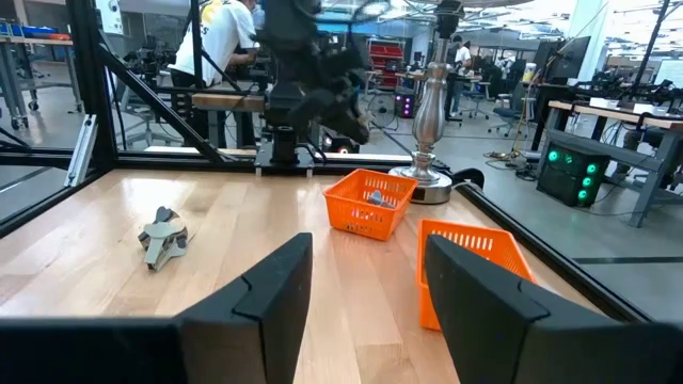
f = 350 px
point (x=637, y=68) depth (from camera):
3.023 m.
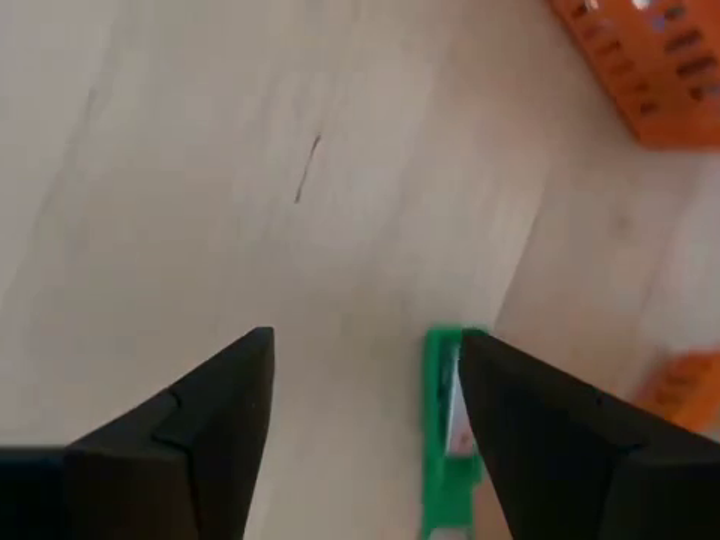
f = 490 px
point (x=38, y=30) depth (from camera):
0.127 m.
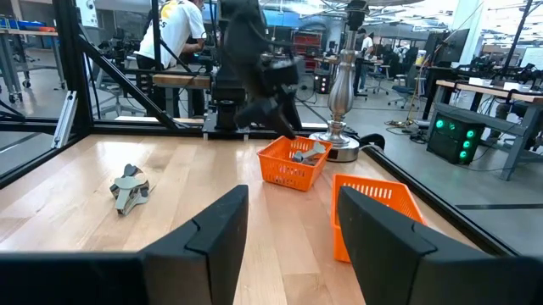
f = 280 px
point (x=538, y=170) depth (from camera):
2.900 m.
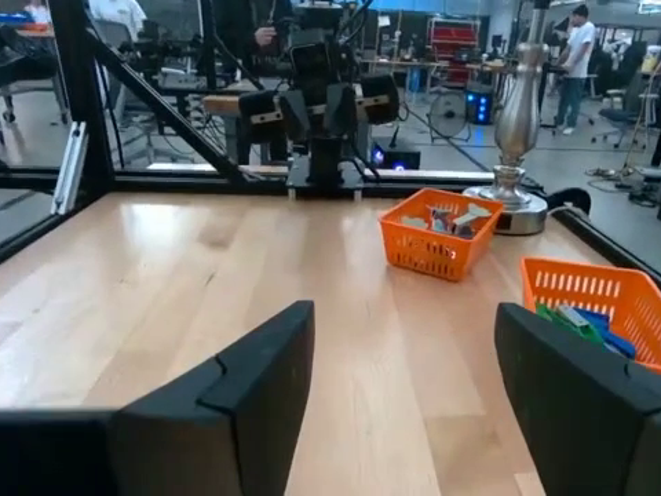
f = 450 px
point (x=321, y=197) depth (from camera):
0.738 m.
